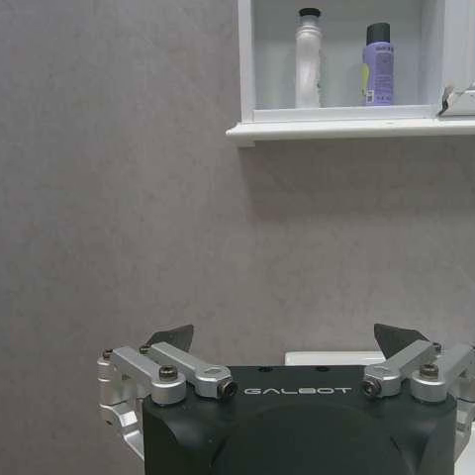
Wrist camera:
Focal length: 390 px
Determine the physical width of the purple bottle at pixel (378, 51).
Approximately 4.2 centimeters
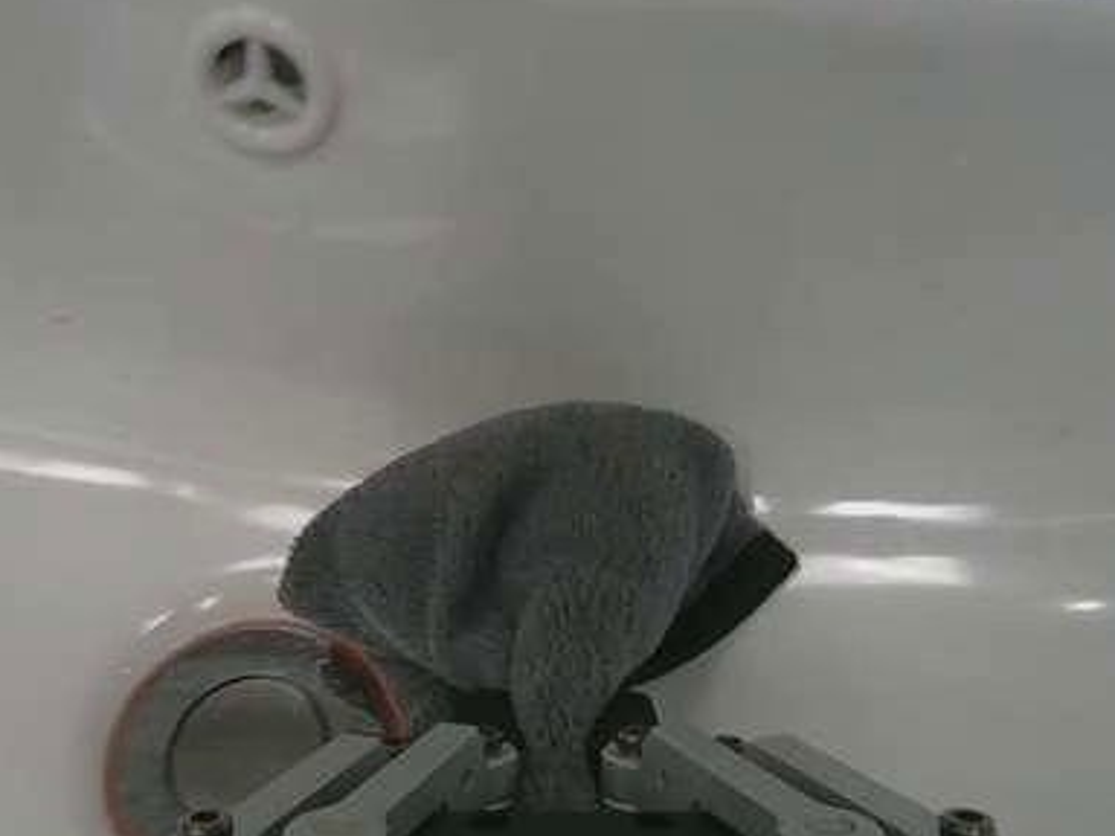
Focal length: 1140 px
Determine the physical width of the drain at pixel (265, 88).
Approximately 2.6 centimeters
